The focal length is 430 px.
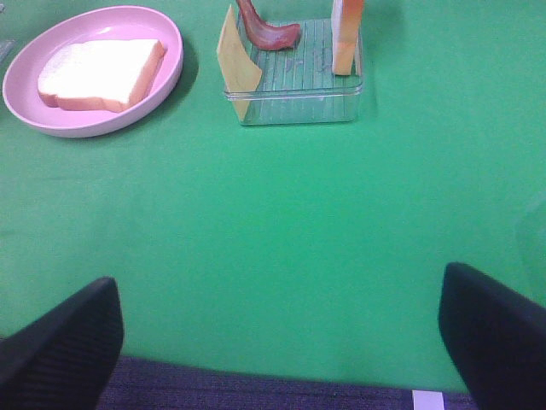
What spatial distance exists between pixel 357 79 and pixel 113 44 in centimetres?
29.0

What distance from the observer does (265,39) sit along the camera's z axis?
50.5 cm

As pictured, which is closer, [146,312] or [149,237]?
[146,312]

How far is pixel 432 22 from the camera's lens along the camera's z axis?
503mm

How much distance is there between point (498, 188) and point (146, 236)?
1.024 feet

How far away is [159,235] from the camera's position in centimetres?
38.6

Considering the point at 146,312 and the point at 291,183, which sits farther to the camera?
the point at 291,183

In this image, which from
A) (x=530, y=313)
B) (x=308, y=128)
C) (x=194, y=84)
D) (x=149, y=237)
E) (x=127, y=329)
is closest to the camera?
(x=530, y=313)

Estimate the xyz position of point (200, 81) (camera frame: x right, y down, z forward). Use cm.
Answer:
(-8.4, -12.6, 49.5)

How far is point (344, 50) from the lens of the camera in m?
0.439

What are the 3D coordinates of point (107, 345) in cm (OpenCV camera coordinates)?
(-4.2, 4.0, 11.0)

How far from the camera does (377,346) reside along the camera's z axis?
31.1 cm

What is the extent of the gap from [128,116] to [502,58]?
39.9cm

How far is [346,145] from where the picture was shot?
417 mm

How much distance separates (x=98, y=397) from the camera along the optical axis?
10.5 cm

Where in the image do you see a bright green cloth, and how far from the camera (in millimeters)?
(281, 238), 369 millimeters

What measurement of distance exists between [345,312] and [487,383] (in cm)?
23.3

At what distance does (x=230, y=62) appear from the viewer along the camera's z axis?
422 mm

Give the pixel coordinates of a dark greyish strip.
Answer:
(281, 389)
